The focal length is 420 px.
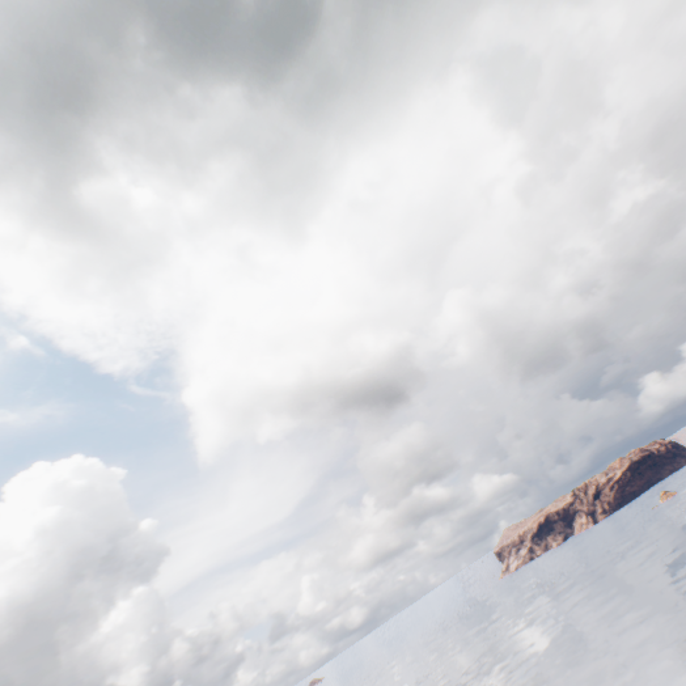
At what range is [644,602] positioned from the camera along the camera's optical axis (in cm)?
6752

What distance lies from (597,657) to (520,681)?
16301 millimetres

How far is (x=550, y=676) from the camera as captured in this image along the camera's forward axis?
63724 mm

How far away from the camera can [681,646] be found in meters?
49.0

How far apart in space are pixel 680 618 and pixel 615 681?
44.9 ft

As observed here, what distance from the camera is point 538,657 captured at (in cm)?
7376

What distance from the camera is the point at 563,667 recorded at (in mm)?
63794

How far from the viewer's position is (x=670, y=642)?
168 ft

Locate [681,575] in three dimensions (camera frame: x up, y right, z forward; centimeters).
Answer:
(-3954, 5761, 6870)

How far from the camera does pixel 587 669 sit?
58.3m

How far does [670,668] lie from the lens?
46.2 meters

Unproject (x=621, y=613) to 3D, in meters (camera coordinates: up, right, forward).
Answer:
(-46.51, 47.93, 69.47)

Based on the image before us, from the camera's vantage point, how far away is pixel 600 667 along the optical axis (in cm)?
5667

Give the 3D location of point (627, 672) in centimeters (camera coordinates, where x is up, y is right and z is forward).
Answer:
(-4179, 3621, 5102)
